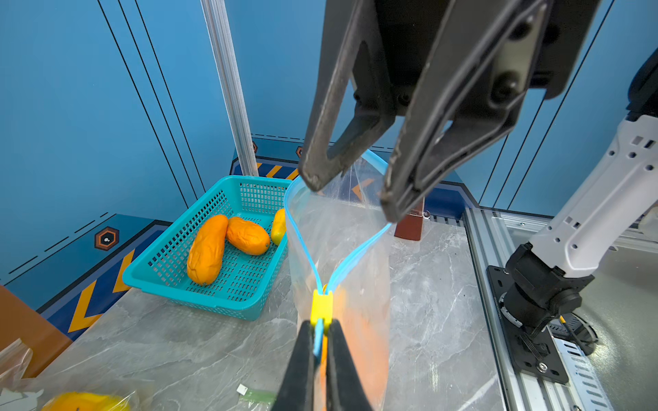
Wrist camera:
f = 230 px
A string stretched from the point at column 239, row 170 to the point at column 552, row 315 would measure 863mm.
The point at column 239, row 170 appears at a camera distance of 841mm.
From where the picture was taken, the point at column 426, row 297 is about 466mm away.
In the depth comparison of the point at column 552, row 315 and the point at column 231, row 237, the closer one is the point at column 552, row 315.
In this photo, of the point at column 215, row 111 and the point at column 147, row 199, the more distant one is the point at column 215, row 111.
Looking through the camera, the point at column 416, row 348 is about 395mm away.
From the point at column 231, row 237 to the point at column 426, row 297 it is 445mm.
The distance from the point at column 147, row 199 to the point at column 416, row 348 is 633mm.
